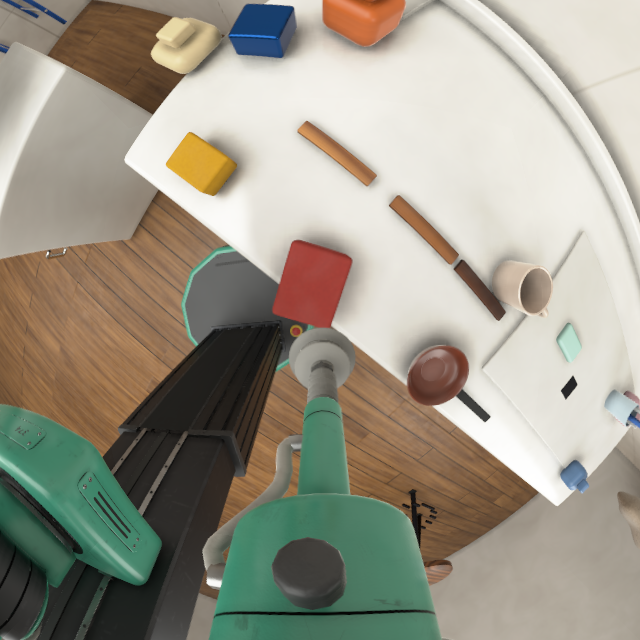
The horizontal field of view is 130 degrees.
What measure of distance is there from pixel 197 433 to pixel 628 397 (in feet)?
3.795

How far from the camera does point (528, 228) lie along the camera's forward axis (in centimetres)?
37.7

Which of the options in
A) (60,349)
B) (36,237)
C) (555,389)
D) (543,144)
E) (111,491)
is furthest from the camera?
(60,349)

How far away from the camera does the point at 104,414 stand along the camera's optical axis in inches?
61.25

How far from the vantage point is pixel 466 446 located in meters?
1.604

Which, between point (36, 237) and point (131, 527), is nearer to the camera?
point (131, 527)

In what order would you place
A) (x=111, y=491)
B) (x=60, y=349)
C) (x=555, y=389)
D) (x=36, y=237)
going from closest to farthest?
1. (x=111, y=491)
2. (x=555, y=389)
3. (x=36, y=237)
4. (x=60, y=349)

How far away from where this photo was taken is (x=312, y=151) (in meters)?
0.353

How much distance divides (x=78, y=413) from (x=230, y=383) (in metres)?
2.004

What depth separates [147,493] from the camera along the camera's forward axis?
1.043ft

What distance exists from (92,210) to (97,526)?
1.116 metres

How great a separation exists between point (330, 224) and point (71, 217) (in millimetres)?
996

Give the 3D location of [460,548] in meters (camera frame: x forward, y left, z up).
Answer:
(2.111, -1.537, -2.500)

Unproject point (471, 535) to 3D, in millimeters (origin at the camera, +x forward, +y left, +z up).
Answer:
(2025, -1563, -2223)

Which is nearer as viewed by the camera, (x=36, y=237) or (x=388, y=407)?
(x=36, y=237)

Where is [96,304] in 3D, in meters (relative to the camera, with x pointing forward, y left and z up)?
(1.316, 1.328, 0.092)

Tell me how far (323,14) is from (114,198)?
41.61 inches

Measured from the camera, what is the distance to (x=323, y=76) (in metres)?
0.314

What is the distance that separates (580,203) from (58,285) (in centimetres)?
239.8

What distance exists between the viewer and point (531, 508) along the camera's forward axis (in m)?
1.824

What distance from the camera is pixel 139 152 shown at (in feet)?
1.122

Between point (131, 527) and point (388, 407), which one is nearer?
point (131, 527)

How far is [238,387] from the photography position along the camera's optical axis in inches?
24.66
